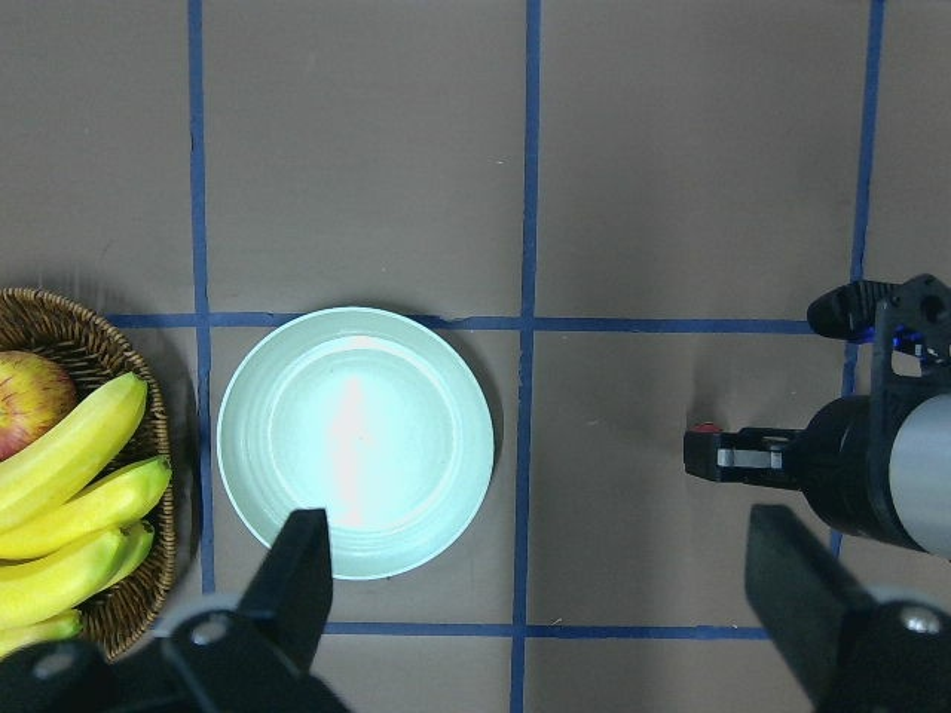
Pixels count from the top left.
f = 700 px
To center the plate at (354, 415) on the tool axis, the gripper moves 11.8 centimeters to the left and 7.9 centimeters down.
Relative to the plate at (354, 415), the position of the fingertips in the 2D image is lower.
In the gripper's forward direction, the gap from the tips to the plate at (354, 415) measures 34.4 centimeters.
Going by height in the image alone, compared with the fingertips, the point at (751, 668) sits lower.
